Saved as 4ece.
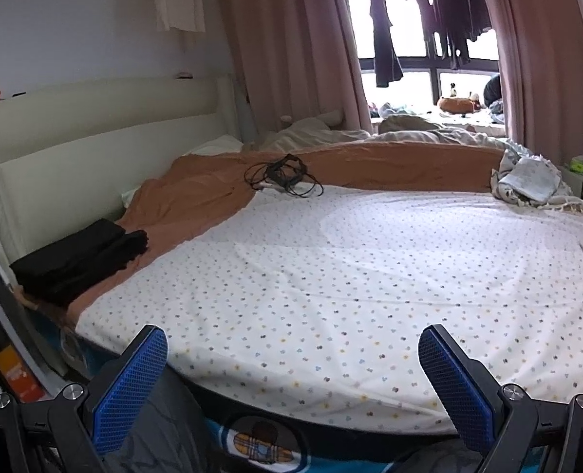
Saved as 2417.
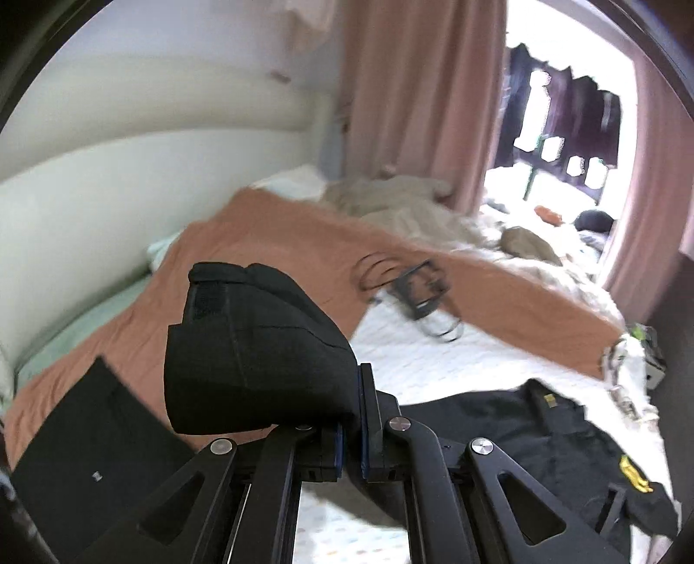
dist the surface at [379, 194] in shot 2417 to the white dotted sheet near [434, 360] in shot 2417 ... 0.791 m
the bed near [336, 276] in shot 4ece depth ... 0.537 m
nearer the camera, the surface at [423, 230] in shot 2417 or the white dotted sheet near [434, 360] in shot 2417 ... the white dotted sheet near [434, 360] in shot 2417
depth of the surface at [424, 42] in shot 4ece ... 2.094 m
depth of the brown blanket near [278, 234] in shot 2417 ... 0.698 m
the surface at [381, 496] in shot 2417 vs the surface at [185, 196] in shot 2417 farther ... the surface at [185, 196] in shot 2417
